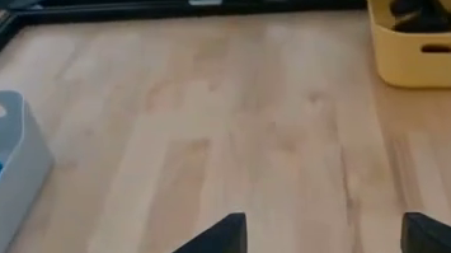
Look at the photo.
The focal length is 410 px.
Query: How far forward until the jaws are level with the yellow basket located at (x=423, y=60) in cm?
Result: 37.4 centimeters
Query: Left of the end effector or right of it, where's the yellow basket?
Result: right
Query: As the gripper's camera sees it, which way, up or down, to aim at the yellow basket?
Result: up
